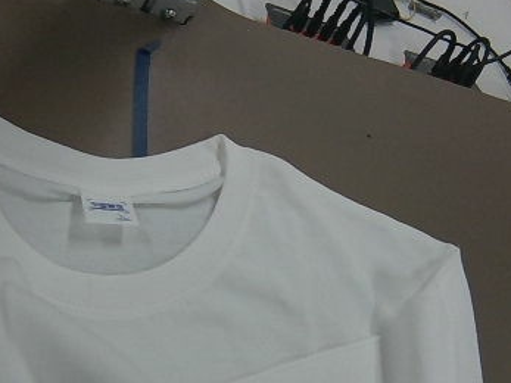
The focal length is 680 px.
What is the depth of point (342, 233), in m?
0.47
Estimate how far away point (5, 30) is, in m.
0.41
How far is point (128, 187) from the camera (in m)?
0.40
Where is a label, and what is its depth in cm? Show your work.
Position in the image: (100, 209)
Edge pixels: (83, 208), (135, 211)
Apparent size = √((135 - 83)² + (211 - 208)²) = 52 px
Actual size ≈ 3.0 cm
Distance from the camera = focal length × actual size / apparent size = 680 × 3.0 / 52 = 39.2 cm
